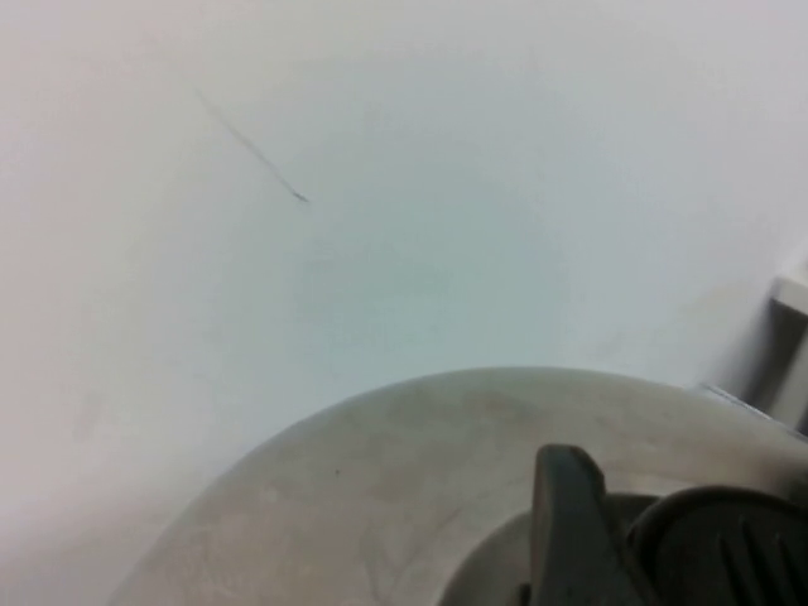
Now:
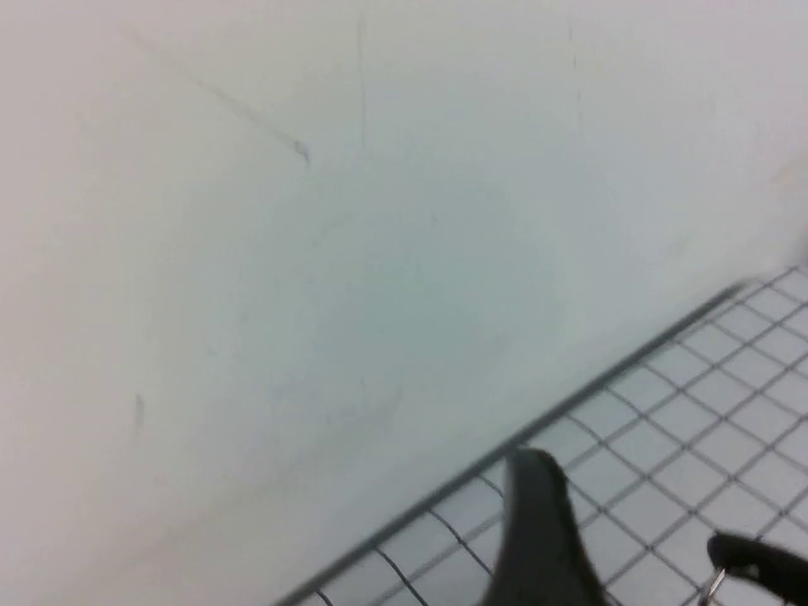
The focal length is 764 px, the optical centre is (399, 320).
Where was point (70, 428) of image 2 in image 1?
out of view
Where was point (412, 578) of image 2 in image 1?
out of view
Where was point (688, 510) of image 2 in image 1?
hidden
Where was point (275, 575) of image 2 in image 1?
out of view
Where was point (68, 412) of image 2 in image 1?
out of view
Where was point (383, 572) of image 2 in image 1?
out of view
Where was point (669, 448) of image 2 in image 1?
hidden
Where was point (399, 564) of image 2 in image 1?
out of view
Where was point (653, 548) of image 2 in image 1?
out of view
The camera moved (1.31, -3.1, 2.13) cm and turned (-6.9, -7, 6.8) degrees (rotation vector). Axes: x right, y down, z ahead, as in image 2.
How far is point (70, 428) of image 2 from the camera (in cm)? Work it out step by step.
Match in image 1: out of view, so can't triangulate
Estimated depth: about 34.8 cm
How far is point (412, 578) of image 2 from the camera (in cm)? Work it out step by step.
Match in image 1: out of view, so can't triangulate
Estimated depth: about 53.5 cm
